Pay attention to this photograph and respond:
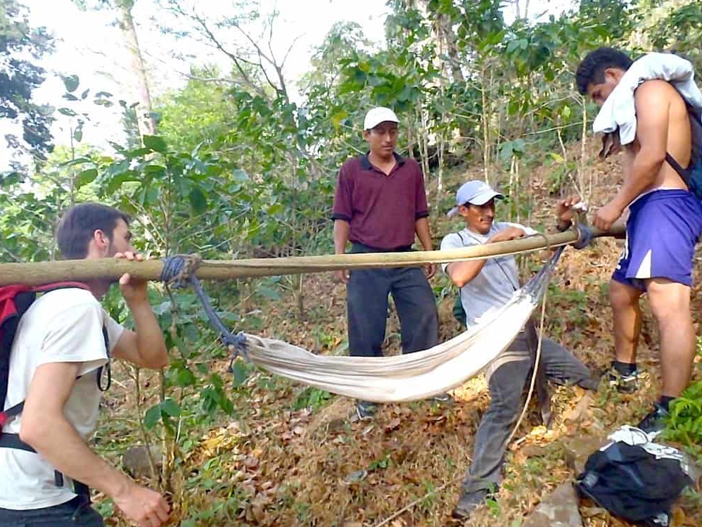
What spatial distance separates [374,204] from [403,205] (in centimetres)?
17

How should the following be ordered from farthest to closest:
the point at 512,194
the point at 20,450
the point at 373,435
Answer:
the point at 512,194, the point at 373,435, the point at 20,450

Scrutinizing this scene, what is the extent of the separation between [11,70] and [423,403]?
1191cm

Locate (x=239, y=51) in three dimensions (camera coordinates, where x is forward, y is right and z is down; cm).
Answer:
(924, -205, -390)

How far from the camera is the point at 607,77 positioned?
2180 millimetres

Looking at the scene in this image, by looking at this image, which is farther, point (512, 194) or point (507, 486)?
point (512, 194)

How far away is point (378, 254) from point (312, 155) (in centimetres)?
331

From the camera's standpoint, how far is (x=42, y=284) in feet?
4.28

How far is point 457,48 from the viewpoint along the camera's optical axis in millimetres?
3774

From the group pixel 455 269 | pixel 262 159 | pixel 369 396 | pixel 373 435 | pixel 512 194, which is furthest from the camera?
pixel 262 159

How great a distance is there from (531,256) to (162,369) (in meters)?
2.67

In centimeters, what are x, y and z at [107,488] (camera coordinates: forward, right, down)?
(119, -58, 53)

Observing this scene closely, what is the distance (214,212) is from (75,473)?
1.58 metres

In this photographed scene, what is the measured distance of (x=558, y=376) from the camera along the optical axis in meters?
2.69

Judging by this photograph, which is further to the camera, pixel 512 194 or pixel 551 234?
pixel 512 194

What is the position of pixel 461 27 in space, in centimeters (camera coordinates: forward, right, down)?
(337, 74, -159)

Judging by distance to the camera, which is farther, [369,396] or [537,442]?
[537,442]

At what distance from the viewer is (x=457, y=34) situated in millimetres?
3458

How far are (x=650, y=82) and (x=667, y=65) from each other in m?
0.09

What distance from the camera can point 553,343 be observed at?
8.89 feet

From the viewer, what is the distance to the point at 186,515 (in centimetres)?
245

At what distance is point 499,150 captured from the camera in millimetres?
3458

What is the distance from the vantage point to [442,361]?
75.2 inches
